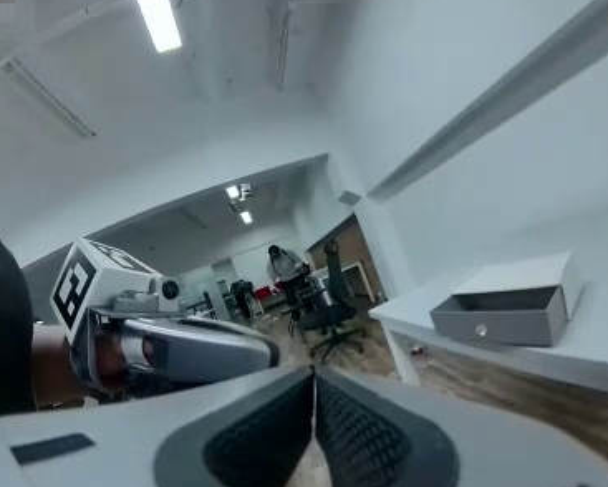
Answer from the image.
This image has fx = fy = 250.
Depth of the point at x=90, y=196 from the viewer? 2.39 m
Work out whether the point at x=111, y=192 or the point at x=262, y=217 is the more distant one. The point at x=262, y=217
Work out how far the point at x=136, y=227 is from the camera's viewpoint. 4.97 m
Camera distance of the point at x=237, y=139? 2.64 m
